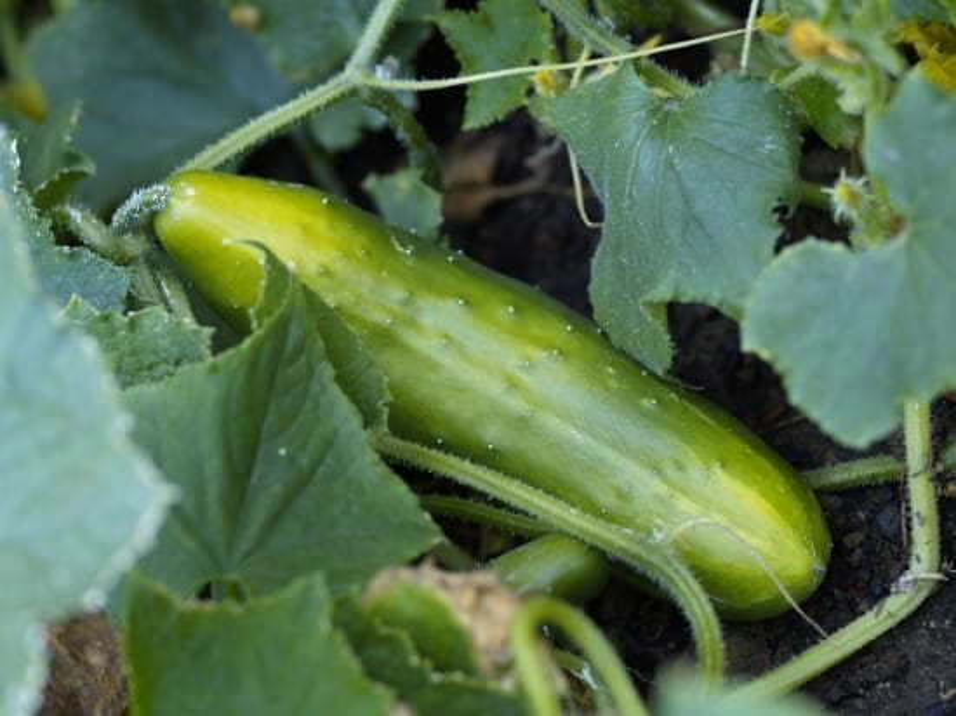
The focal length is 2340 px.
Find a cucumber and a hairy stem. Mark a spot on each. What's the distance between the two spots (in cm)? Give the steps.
Cucumber: pixel (515, 386), depth ≈ 60.8 cm
Hairy stem: pixel (586, 534), depth ≈ 57.0 cm
Offset in the image plane ≈ 3.9 cm
Depth offset = 60.8 - 57.0 = 3.8 cm
Total distance = √(offset in the image plane² + depth offset²) = √(3.9² + 3.8²) = 5.4 cm
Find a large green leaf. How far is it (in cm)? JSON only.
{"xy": [270, 466], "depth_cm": 52.6}
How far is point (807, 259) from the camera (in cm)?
50.2
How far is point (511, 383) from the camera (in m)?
0.608
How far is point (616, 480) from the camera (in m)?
0.597
